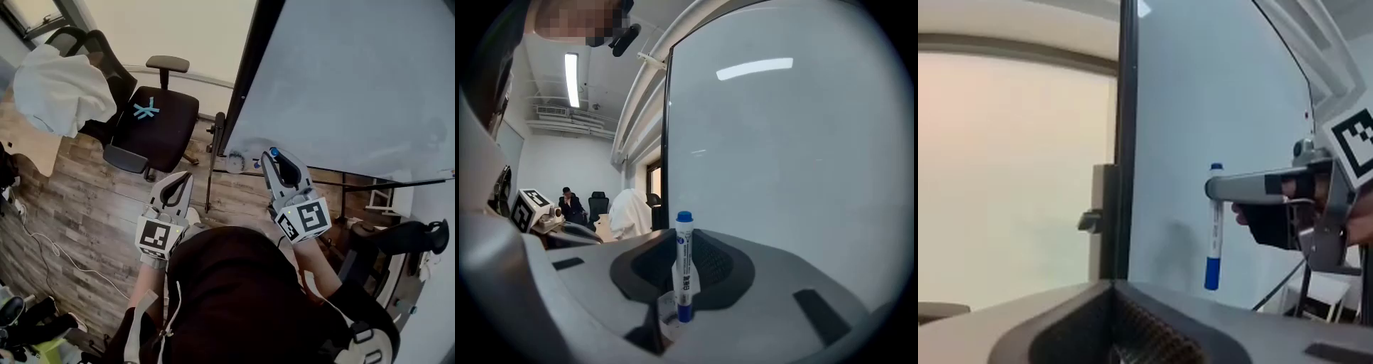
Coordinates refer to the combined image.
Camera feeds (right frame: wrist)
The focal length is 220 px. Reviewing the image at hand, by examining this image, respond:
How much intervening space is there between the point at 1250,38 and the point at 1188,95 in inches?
14.82

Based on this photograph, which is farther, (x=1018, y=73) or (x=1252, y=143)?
(x=1018, y=73)

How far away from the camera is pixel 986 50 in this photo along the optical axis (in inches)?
29.66

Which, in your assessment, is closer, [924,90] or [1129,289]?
[1129,289]

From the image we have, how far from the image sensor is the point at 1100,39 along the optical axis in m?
0.87

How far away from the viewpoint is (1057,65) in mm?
959

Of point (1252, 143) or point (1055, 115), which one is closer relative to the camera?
point (1252, 143)

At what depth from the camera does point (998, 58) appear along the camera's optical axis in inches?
31.54

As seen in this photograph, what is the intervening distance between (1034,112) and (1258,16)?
0.96 metres

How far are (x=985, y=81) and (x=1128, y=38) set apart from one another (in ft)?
3.09

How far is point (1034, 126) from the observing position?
0.91 meters

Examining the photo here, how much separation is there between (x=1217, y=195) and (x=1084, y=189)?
0.89 metres

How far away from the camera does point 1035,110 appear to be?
2.994ft

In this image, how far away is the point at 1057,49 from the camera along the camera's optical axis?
0.91m

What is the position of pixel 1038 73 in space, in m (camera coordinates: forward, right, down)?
(0.912, -0.507, -0.540)

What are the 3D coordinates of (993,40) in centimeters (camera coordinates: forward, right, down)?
(74.5, -67.5, -66.1)

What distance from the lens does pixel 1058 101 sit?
972 mm

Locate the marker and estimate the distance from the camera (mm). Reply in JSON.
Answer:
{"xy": [1215, 234], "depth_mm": 245}
